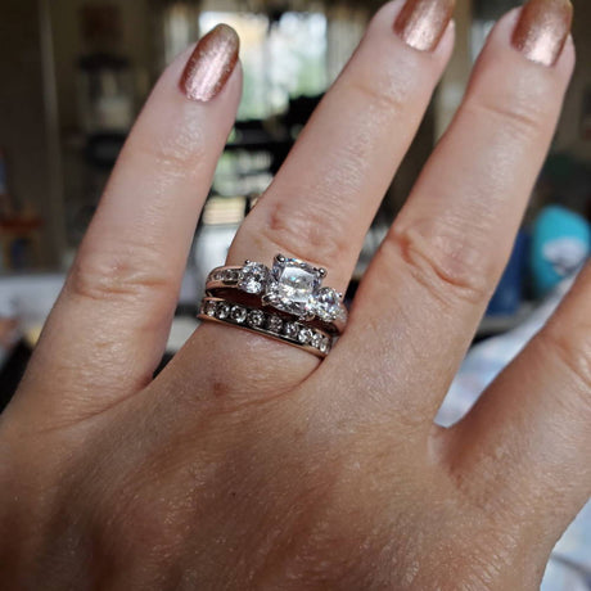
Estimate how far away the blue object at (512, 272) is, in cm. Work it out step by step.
Edge pixels: (525, 231), (490, 316)
True size ≈ 6.2 cm
Size in pixels = sqrt((525 - 490)^2 + (316 - 231)^2) = 92 px
Focal length ≈ 620 px
Depth = focal length * true size / size in pixels = 620 * 6.2 / 92 = 41.8 cm
